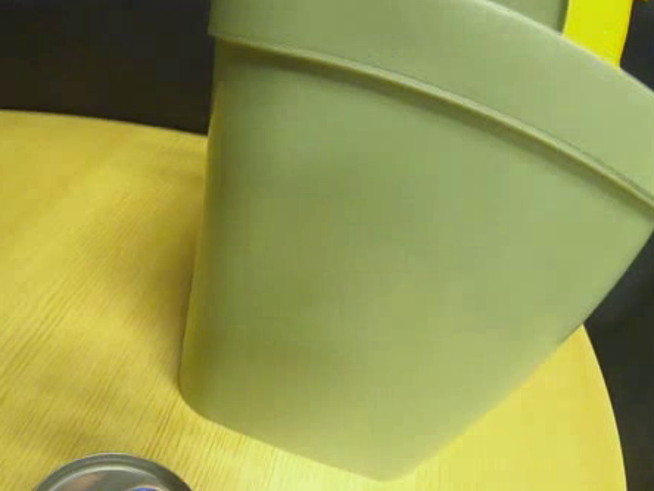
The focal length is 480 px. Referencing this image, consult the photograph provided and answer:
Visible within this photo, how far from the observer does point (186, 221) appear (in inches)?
18.10

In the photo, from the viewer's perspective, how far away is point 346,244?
0.188m

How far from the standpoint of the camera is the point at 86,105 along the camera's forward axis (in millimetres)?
624

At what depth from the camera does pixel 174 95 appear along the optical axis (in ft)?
1.993

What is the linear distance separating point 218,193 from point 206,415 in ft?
0.544

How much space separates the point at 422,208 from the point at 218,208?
0.086 meters

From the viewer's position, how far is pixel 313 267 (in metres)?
0.198

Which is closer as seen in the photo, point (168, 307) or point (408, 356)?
point (408, 356)

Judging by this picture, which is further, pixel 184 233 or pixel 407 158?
pixel 184 233

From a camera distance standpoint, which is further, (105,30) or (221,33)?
(105,30)

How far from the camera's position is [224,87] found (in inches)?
6.74

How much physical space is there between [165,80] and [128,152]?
13.2 centimetres

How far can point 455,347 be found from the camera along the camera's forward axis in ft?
0.670

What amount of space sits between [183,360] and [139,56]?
1.604 ft

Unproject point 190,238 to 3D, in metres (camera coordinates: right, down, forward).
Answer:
(-0.129, -0.008, 0.438)

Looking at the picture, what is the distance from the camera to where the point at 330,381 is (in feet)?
0.764

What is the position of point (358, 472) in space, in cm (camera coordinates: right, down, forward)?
(3.2, 15.6, 27.1)
